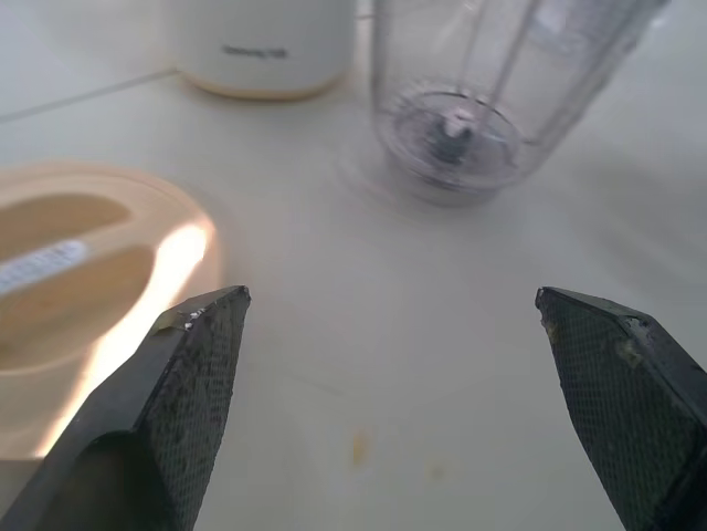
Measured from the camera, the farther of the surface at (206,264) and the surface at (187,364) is the surface at (206,264).
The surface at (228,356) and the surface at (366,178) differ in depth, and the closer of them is the surface at (228,356).
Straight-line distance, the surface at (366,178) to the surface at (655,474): 20.1 cm.
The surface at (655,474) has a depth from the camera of 6.2 cm.
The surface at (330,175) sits 24.4 cm from the camera.
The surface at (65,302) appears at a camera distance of 16.3 cm.
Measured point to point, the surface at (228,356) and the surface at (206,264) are 10.4 cm apart.
